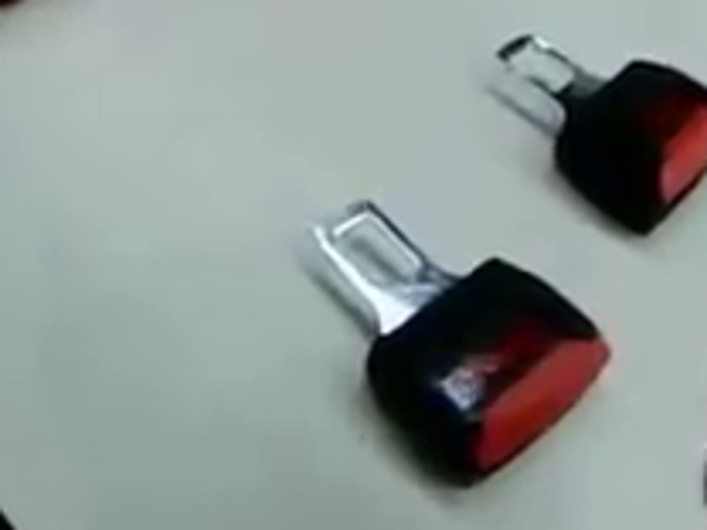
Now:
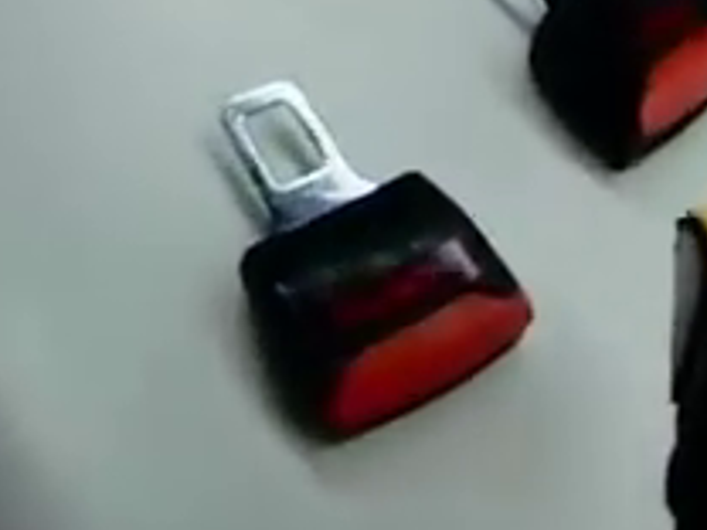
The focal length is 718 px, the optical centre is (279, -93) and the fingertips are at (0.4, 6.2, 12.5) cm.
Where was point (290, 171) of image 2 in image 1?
[382, 274]
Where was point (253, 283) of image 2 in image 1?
[376, 366]
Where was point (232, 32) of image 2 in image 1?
[290, 153]
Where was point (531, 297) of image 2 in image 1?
[607, 340]
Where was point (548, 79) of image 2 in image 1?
[574, 170]
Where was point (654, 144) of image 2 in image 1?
[668, 209]
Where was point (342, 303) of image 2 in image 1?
[461, 370]
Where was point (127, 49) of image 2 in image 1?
[202, 183]
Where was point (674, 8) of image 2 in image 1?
[673, 98]
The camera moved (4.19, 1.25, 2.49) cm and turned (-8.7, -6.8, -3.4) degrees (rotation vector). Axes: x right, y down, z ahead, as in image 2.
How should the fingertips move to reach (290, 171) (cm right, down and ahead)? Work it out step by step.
Match in image 1: (382, 274)
Lens distortion: noticeable, but triangulation still works here
With the camera's turn undone = (382, 274) rotated by (8.7, 6.8, 3.4) degrees = (443, 159)
Parallax in x = 443 - 290 = 153 px
Pixels from centre = 443 - 279 = 164 px
Depth = (focal length * move right - pixels from centre * move ahead) / parallax = (718 * 4.19 - 164 * 2.49) / 153 = (3008.42 - 408.36) / 153 = 2600.06 / 153 = 17.0 cm
Right of the camera ~ 0.3 cm
Down from the camera ~ 6.6 cm
Offset = (right, down, depth) - fingertips = (0.3, 6.6, 17.0) - (0.4, 6.2, 12.5) = (-0.1, 0.4, 4.5) cm
If I closed now, would that point be between the fingertips? no
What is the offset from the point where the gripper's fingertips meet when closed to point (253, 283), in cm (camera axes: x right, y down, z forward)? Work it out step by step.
Match in image 1: (376, 366)
Lens distortion: too large to triangulate
Depth ~ 13.1 cm
Right of the camera ~ -0.5 cm
Down from the camera ~ 7.6 cm
Offset = (right, down, depth) - fingertips = (-0.5, 7.6, 13.1) - (0.4, 6.2, 12.5) = (-0.9, 1.4, 0.6) cm
If I closed now, would that point be between the fingertips? maybe
